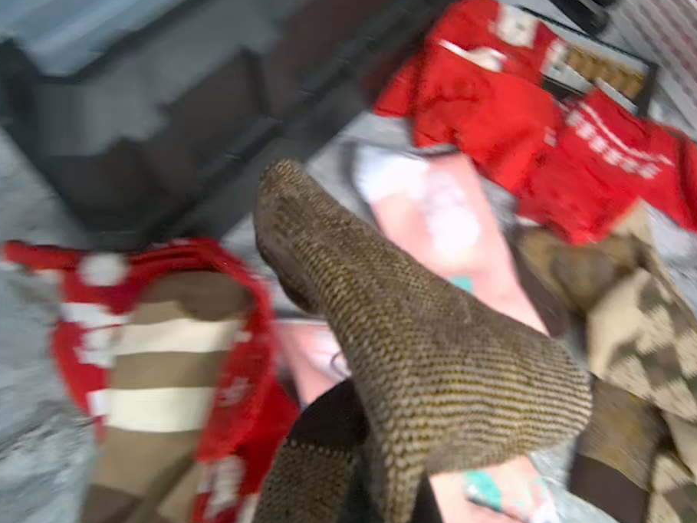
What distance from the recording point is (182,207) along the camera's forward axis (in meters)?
0.287

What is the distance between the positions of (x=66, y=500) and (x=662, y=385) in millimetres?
382

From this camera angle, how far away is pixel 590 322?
33.9cm

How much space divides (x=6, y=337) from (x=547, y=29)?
18.14 inches

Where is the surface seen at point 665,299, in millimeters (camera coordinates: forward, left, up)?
(335, -217, -23)

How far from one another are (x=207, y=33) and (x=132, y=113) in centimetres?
4.9

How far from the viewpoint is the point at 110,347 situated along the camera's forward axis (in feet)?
1.062

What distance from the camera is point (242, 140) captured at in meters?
0.293

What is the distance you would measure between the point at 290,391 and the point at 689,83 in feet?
1.341

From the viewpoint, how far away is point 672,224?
1.327ft

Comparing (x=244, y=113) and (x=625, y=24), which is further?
(x=625, y=24)

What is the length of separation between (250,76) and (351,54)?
0.077 meters

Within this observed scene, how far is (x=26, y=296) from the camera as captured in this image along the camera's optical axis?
15.00 inches

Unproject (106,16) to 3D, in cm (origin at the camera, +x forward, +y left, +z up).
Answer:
(23.4, 10.8, 10.5)

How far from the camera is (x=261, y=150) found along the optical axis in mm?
303

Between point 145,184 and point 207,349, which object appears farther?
point 207,349

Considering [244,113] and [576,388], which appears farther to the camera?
[244,113]

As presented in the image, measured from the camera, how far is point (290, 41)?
26.9 centimetres

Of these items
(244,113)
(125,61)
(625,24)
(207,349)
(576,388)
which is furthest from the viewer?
(625,24)

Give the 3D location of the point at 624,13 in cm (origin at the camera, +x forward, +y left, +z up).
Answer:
(44.8, -26.4, 22.3)

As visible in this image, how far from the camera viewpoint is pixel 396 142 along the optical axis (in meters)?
0.421

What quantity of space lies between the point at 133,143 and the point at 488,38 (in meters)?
0.293

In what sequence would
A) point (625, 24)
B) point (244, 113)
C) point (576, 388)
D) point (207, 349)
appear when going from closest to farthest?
point (576, 388) → point (244, 113) → point (207, 349) → point (625, 24)
